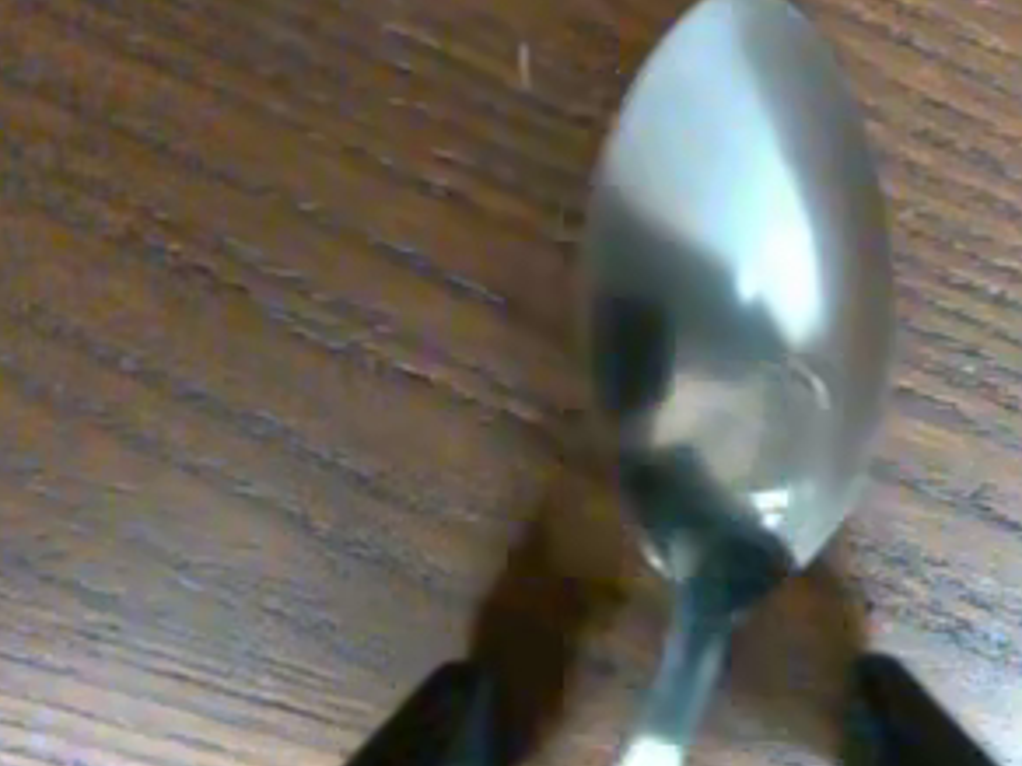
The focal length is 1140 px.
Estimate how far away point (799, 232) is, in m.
0.081
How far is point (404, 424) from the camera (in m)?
0.093
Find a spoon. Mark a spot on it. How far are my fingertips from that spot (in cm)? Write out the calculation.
Where the fingertips would meet: pixel (668, 716), depth ~ 9.5 cm
Spoon: pixel (740, 278), depth ~ 8.0 cm
Forward = object depth - fingertip depth = 8.0 - 9.5 = -1.5 cm
Right of the fingertips ~ 0.5 cm
Down from the fingertips ~ -3.6 cm
Distance = sqrt(forward**2 + right**2 + down**2) = sqrt((-1.5)**2 + 0.5**2 + (-3.6)**2) = 3.9 cm
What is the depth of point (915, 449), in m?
0.093
